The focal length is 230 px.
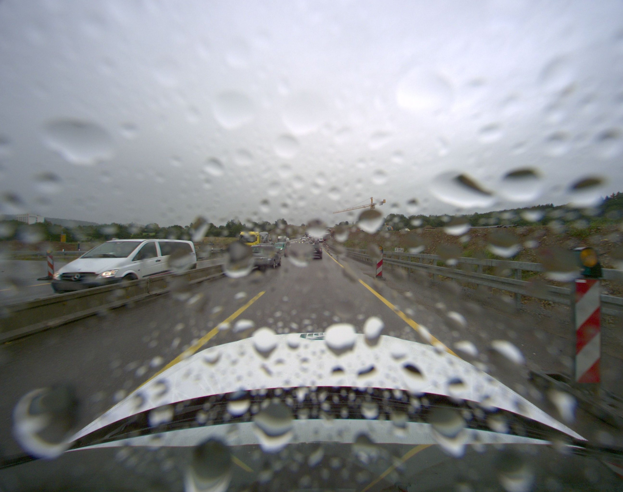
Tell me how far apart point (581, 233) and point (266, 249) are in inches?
641

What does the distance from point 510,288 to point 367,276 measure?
318 inches

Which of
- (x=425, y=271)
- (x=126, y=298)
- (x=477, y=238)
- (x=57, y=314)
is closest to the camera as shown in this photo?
(x=57, y=314)

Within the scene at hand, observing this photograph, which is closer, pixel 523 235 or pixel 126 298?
pixel 126 298

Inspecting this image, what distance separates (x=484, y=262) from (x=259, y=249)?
11114 mm

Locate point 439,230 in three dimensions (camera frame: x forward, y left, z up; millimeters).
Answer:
(27488, -14569, 1692)

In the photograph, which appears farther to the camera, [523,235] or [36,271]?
[523,235]

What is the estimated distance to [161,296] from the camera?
7.37m

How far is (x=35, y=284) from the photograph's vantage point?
11327 millimetres

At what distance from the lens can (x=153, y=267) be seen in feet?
28.1

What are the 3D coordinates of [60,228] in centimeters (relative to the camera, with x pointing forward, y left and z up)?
(1200, 1316, 81)

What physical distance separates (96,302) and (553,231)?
20024 mm

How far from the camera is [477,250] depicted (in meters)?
17.0

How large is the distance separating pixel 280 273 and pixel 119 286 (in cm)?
753

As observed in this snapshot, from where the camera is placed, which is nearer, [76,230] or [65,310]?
[65,310]

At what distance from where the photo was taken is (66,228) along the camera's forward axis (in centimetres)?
1206

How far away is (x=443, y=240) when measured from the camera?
2274cm

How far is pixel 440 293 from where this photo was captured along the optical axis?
23.9 feet

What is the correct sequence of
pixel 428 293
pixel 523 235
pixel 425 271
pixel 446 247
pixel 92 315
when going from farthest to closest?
pixel 446 247
pixel 523 235
pixel 425 271
pixel 428 293
pixel 92 315

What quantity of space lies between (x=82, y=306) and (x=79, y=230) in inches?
428

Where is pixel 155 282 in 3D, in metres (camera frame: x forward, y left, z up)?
(7.31, 5.04, -1.18)

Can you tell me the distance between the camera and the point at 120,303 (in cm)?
590

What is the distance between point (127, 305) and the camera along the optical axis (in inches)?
241
